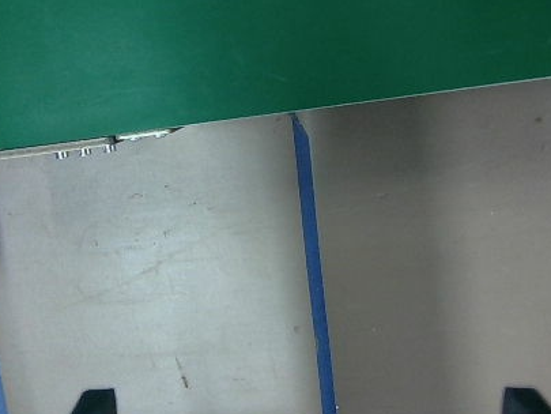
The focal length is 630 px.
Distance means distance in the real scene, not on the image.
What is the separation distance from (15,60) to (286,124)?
0.173m

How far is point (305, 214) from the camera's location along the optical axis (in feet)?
1.435

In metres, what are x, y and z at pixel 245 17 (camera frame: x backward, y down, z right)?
(-0.345, -0.105, -0.017)

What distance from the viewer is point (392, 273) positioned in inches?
17.53

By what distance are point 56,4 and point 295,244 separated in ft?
0.712

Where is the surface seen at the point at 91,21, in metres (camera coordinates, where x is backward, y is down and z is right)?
(-0.346, -0.104, -0.102)

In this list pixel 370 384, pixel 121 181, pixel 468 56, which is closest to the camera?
pixel 468 56

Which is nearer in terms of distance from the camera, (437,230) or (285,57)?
(285,57)

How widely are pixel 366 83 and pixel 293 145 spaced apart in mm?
91

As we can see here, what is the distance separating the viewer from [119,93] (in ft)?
1.156

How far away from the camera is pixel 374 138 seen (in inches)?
16.79

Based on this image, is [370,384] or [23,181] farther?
[370,384]

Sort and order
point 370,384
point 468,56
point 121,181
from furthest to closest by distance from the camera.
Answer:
1. point 370,384
2. point 121,181
3. point 468,56

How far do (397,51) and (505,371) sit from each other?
0.825 feet

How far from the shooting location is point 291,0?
1.125 ft

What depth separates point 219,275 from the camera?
44.6 centimetres

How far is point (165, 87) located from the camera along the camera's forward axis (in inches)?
13.84

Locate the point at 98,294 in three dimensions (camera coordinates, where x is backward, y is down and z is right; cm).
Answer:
(-44.9, 6.2, -12.5)

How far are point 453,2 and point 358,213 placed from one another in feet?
0.510

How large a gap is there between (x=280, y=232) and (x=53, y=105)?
0.566 ft

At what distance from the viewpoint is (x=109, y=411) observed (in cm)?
14.0

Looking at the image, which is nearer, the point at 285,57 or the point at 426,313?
the point at 285,57

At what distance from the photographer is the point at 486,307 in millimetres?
450
